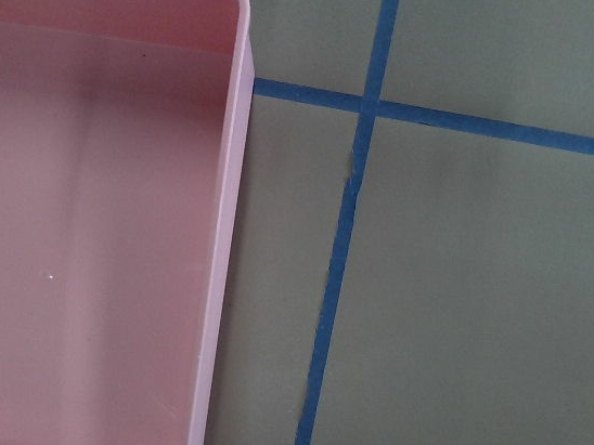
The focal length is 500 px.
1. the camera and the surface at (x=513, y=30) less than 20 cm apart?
No.
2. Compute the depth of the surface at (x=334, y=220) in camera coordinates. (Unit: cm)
31.5 cm.
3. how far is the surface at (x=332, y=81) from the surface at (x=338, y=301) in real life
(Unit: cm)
13.8 cm.
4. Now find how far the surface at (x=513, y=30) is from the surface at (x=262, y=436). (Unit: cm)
30.0 cm.
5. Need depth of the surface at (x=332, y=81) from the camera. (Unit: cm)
30.8 cm.
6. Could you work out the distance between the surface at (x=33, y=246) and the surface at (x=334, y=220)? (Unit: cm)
19.4 cm.
